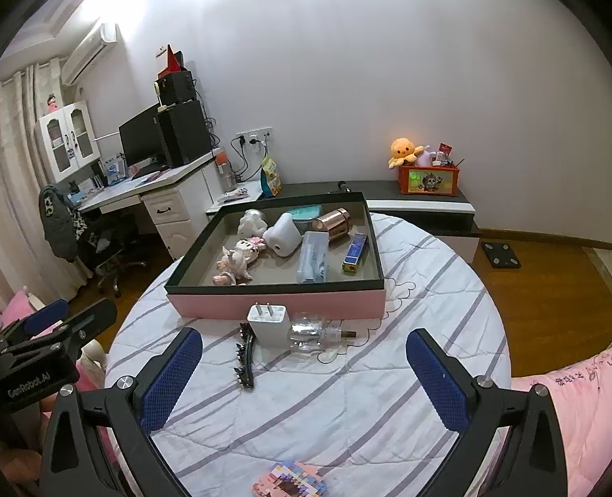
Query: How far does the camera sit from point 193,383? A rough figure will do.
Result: About 9 in.
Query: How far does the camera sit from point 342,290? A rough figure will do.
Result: About 10 in.
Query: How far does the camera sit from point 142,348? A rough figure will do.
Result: About 11 in.
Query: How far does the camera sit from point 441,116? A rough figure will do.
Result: About 43 in.
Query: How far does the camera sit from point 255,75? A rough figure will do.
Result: About 46 in.
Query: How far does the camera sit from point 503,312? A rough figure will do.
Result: About 36 in.
